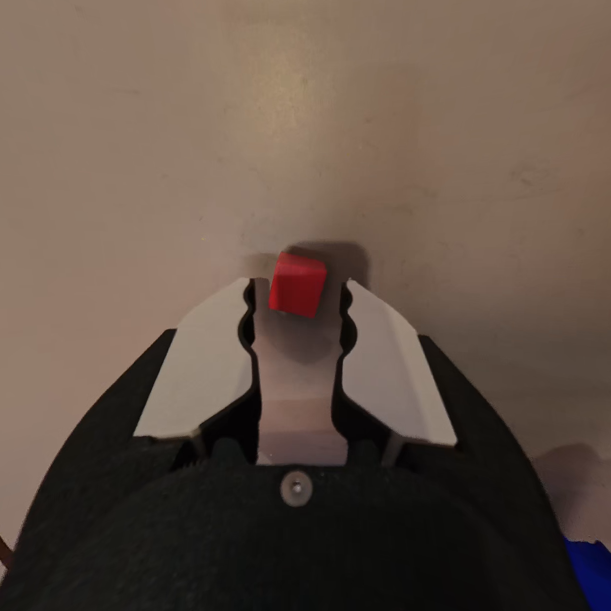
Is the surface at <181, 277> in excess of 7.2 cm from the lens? Yes
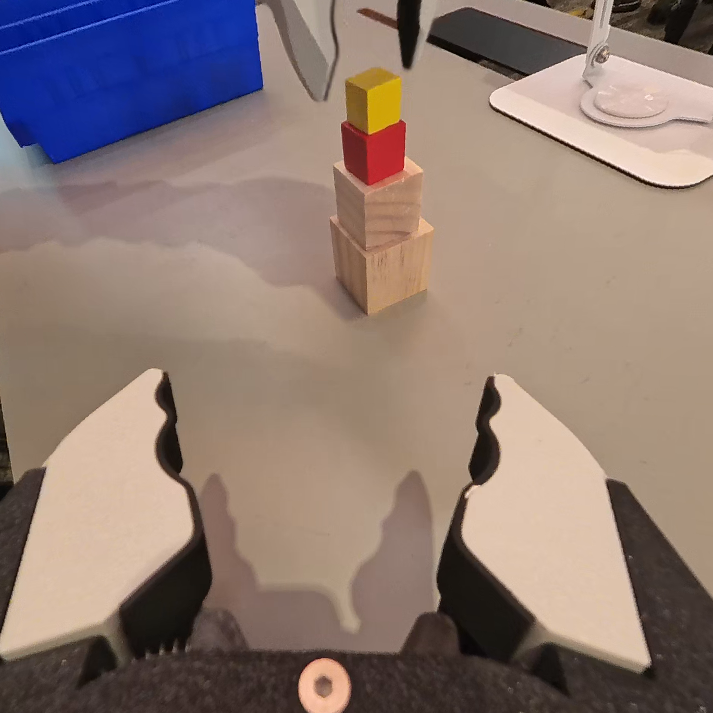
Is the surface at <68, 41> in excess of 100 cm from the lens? No
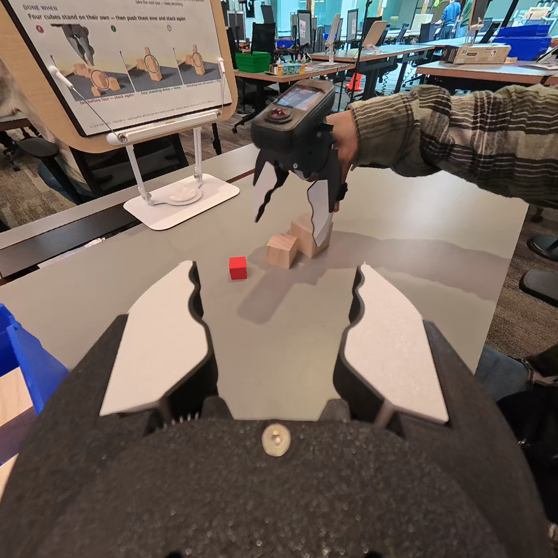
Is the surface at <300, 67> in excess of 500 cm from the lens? No
